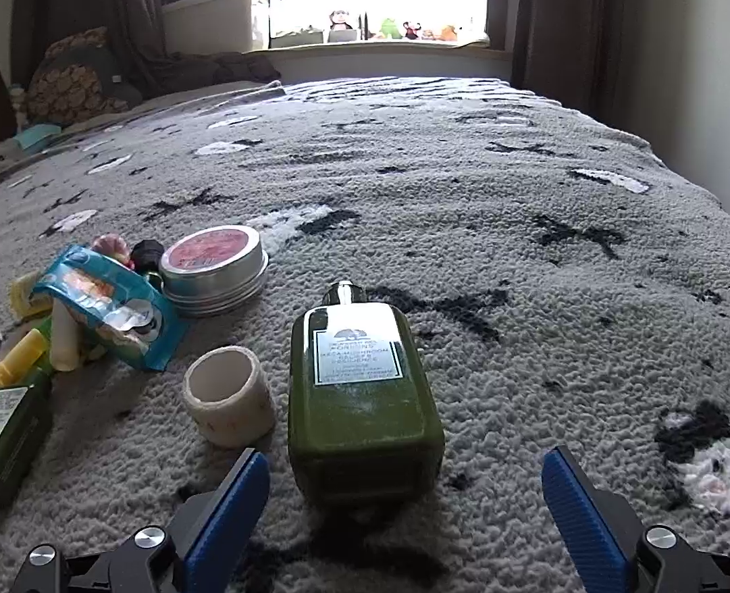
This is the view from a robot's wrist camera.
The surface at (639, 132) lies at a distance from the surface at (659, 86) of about 233mm.
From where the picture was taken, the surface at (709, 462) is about 121mm away.
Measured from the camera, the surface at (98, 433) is 162mm away.
